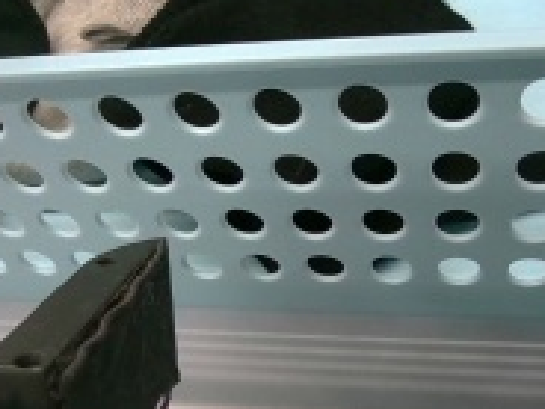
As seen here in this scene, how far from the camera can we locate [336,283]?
149 mm

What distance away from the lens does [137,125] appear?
127 mm

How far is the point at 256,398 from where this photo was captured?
0.501 ft

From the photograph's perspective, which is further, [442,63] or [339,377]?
[339,377]

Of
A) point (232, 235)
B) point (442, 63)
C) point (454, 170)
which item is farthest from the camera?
point (232, 235)

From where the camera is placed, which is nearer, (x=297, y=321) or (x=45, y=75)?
(x=45, y=75)

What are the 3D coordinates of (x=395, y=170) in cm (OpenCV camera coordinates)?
(2.3, -0.6, 12.0)

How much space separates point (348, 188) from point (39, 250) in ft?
0.27

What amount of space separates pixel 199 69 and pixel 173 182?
0.110 feet

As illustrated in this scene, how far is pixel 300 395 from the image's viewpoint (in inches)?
5.90

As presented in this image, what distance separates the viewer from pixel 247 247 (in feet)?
0.48

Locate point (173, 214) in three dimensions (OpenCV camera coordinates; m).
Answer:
(-0.021, 0.002, 0.147)

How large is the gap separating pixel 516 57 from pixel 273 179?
0.05 meters

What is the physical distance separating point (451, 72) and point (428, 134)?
1.4 cm

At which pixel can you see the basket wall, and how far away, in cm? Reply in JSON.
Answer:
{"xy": [315, 146], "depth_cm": 11.7}

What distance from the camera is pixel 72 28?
0.814ft

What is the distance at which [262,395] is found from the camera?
153 millimetres

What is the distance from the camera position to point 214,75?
108 millimetres
